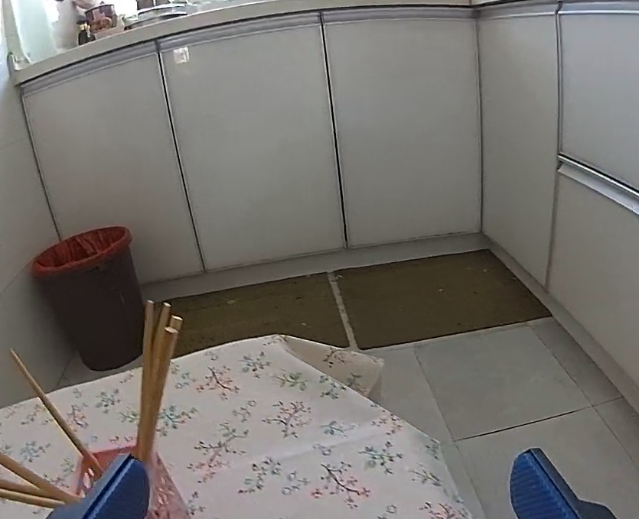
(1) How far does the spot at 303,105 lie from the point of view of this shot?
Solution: I'd estimate 1149 mm.
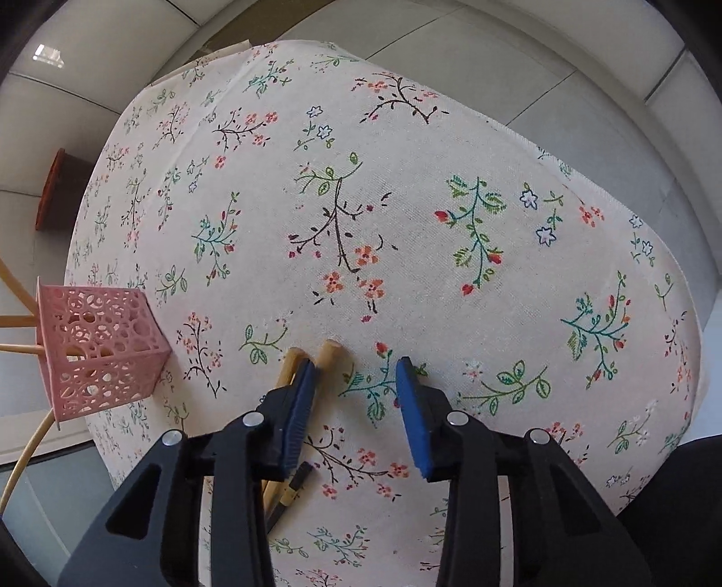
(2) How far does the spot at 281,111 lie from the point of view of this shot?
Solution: I'd estimate 143 mm.
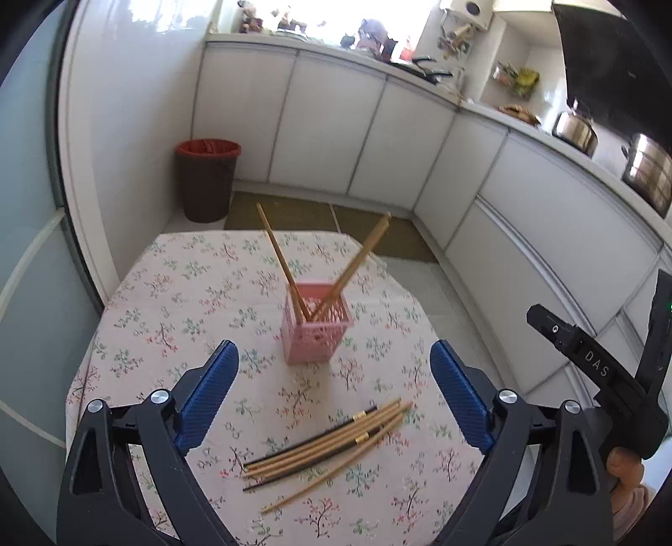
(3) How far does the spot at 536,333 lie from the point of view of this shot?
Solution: I'd estimate 626 mm.
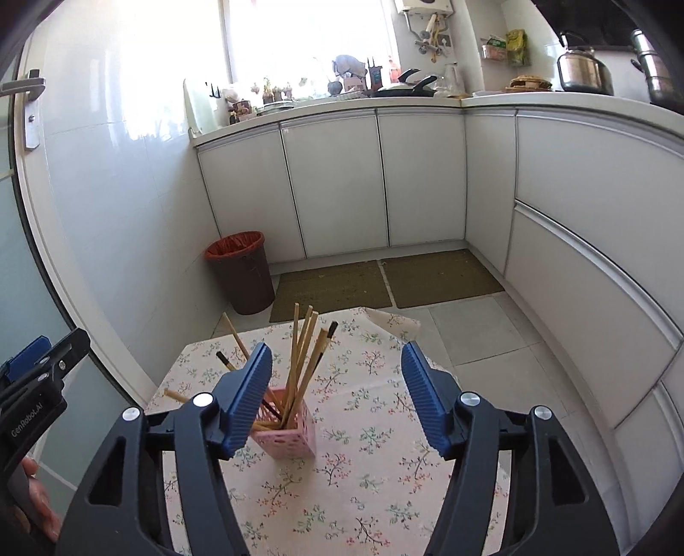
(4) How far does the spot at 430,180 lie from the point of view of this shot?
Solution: I'd estimate 1070 mm.
